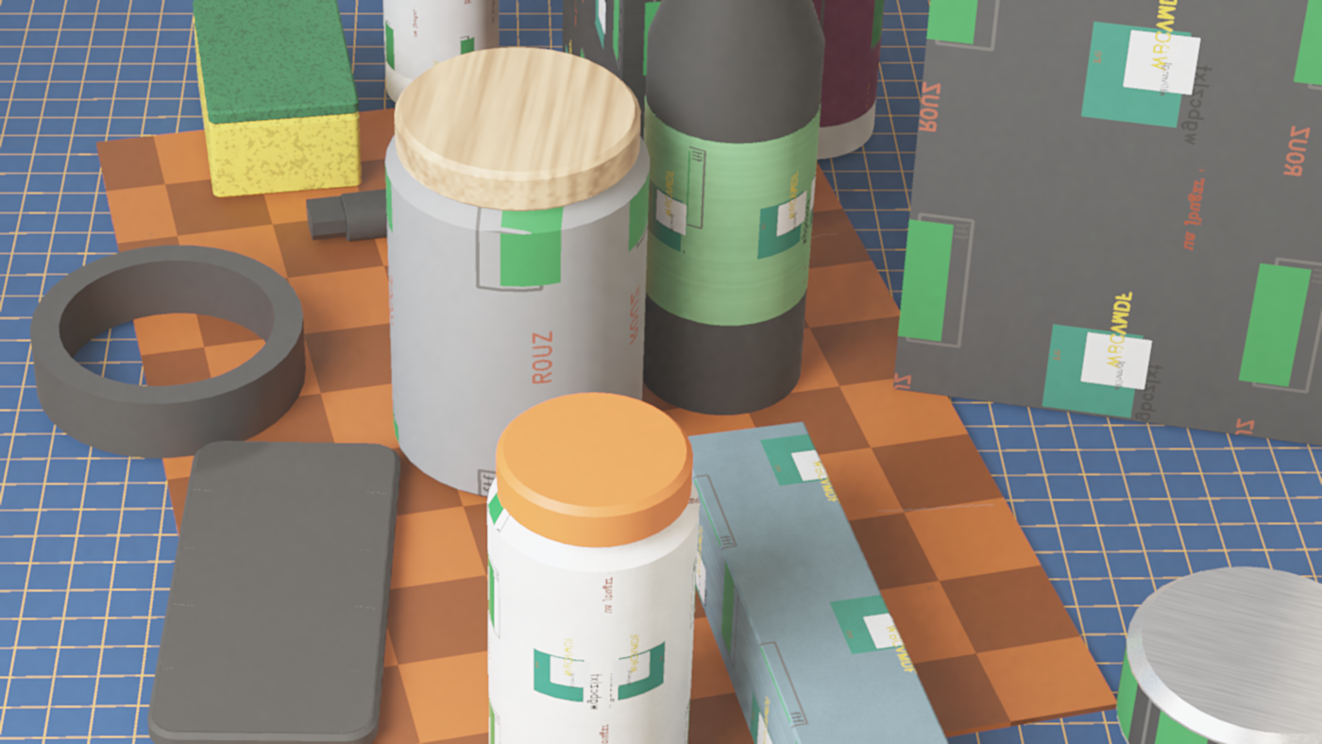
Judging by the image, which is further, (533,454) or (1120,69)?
(1120,69)

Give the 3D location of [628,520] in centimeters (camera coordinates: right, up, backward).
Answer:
(-0.9, -4.2, -83.3)

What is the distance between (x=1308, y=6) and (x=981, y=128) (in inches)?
4.60

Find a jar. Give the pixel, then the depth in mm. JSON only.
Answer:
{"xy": [511, 249], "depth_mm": 954}

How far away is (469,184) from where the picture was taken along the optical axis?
946 millimetres

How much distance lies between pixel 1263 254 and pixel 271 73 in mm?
395

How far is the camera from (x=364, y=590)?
3.190 feet

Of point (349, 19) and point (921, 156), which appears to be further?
point (349, 19)

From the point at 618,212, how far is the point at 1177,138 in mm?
191

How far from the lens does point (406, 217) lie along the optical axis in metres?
0.968

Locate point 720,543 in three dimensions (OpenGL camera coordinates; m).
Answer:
(0.019, -0.054, -0.947)

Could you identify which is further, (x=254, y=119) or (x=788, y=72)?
(x=254, y=119)

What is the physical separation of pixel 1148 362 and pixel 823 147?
7.91 inches

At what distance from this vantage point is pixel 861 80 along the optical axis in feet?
3.901

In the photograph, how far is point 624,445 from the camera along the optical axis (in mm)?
852

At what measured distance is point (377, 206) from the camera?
113.9 centimetres

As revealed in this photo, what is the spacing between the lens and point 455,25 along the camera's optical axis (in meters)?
1.196

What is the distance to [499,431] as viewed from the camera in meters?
0.999
